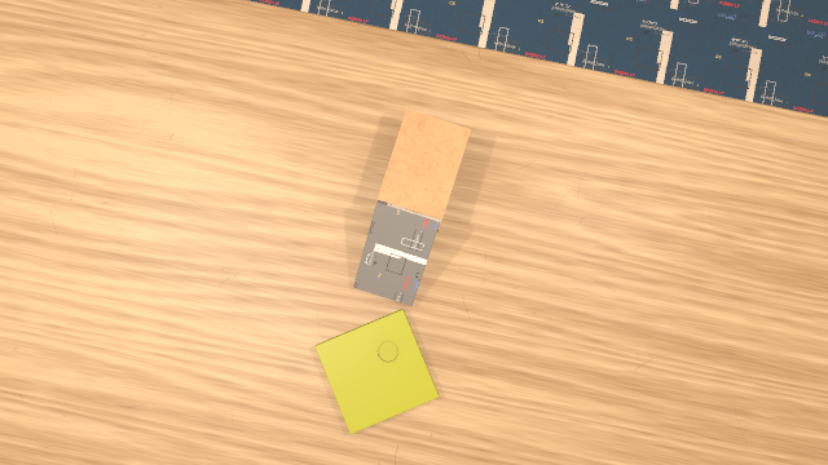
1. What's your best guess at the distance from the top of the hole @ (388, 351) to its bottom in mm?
3 mm
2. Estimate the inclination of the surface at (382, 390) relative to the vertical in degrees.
90 deg
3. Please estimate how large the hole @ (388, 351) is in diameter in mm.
19 mm
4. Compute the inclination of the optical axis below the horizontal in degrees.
87 deg
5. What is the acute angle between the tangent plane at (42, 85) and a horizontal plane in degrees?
0 deg
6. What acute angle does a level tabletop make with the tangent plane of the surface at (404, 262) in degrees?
27 deg
